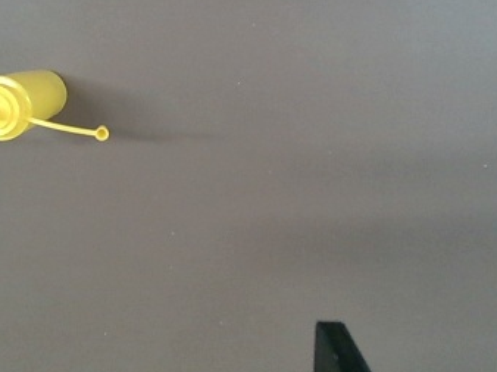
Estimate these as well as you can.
[request] how much left or right till im lined up with the yellow plastic squeeze bottle at pixel <8, 105>
A: 11.8 cm to the right
B: 11.8 cm to the left
[reply] B
[request] How far is it, along the gripper's heading, from the fingertips to the yellow plastic squeeze bottle at pixel <8, 105>?
A: 12.2 cm
B: 5.9 cm
C: 25.3 cm
[reply] C
[request] up or down in the picture so the gripper points at the yellow plastic squeeze bottle at pixel <8, 105>
A: down
B: up
[reply] B
